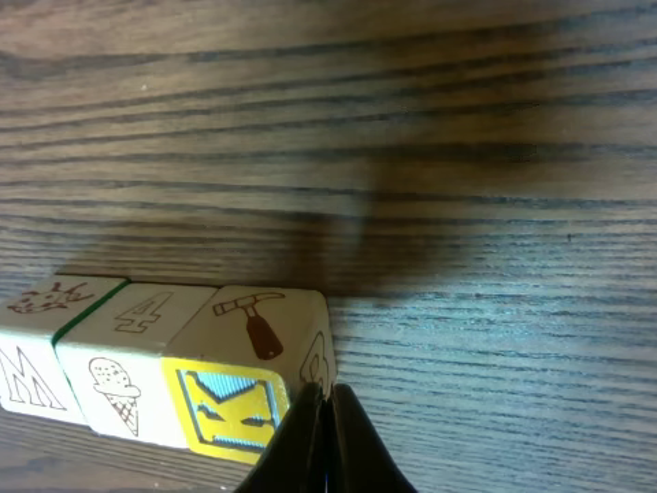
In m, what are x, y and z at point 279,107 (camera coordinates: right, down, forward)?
(-0.010, -0.030, 0.095)

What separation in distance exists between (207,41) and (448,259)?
0.230ft

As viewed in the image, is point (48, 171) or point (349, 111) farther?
point (48, 171)

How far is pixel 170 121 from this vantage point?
0.10 metres

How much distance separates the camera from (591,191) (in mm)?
85

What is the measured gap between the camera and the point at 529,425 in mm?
114

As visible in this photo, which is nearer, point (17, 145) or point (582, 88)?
point (582, 88)

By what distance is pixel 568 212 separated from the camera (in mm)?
88

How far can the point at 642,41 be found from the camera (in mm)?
73

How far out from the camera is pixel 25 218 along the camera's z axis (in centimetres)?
13.1

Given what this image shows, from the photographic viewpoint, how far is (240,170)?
10.4 cm

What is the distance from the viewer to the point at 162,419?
0.337 feet

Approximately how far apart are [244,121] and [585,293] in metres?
0.08

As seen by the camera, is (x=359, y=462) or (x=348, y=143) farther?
(x=348, y=143)

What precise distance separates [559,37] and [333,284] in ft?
0.23

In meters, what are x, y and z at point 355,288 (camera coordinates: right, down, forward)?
(0.007, 0.010, 0.110)

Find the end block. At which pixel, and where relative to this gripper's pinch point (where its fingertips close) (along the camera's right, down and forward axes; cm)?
(249, 370), offset (-1.5, -1.0, -0.6)
